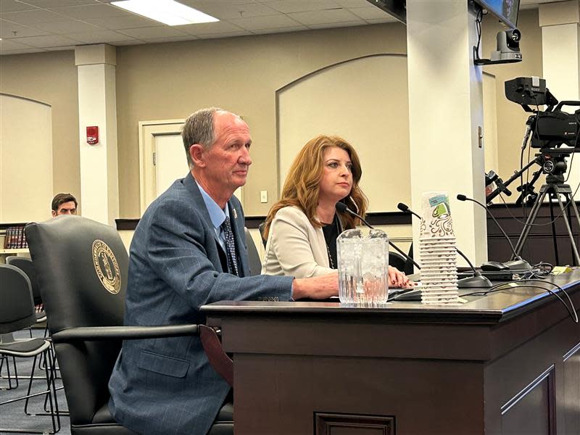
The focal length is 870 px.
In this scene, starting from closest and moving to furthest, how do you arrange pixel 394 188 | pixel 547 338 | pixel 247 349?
pixel 247 349, pixel 547 338, pixel 394 188

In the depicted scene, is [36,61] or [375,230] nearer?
[375,230]

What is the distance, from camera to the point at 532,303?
171 cm

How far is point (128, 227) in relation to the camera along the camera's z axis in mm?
9414

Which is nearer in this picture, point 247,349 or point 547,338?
point 247,349

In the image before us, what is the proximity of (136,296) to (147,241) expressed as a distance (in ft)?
0.50

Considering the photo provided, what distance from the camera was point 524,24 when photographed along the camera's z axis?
330 inches

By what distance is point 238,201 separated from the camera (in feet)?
8.84

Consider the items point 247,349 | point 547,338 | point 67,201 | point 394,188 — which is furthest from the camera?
point 394,188

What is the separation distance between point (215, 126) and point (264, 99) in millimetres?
7047

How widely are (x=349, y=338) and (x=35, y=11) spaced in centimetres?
738

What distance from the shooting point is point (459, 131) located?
17.9 ft

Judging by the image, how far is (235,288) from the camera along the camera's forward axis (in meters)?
2.02

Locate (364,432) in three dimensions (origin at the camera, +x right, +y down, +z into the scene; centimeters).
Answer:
(13, 37, 152)

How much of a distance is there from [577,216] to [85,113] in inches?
261

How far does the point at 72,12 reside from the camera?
823 cm

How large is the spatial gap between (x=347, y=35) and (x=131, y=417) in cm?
747

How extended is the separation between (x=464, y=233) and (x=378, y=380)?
4.07m

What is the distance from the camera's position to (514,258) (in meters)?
2.96

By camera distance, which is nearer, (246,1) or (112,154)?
(246,1)

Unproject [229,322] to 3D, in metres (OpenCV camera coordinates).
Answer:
(-0.11, 0.20, 1.62)

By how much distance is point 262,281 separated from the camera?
2.01 meters

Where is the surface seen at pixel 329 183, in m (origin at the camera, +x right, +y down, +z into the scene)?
(0.14, -0.12, 3.03)
